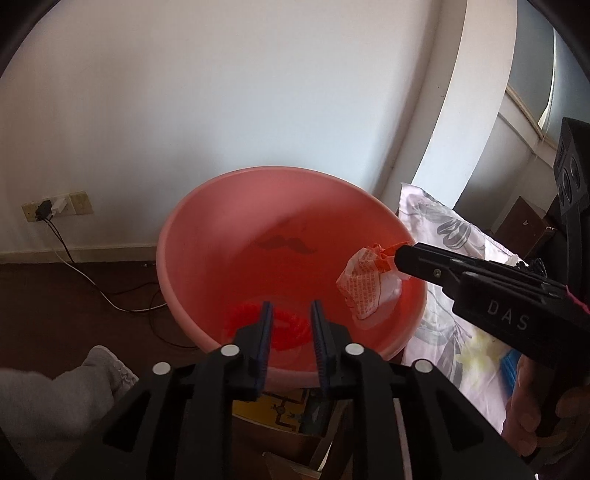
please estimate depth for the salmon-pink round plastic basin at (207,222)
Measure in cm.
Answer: Looks like 22.0 cm.
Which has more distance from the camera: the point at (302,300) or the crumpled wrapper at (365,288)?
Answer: It's the point at (302,300).
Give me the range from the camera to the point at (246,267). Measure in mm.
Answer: Maybe 313 mm.
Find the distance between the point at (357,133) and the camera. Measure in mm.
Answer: The camera is 558 mm from the point at (357,133).
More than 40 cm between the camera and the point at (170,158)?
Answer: Yes.
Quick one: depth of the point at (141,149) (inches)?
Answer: About 18.1 in.
